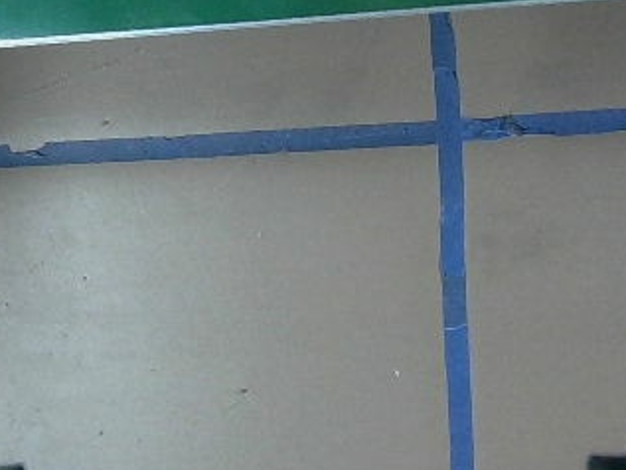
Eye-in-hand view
the spot at 615,192 z-depth: 39.2 cm
lens-to-spot at 314,192 distance: 39.2 cm
line length the spot at 261,376 to the spot at 382,127: 12.1 cm
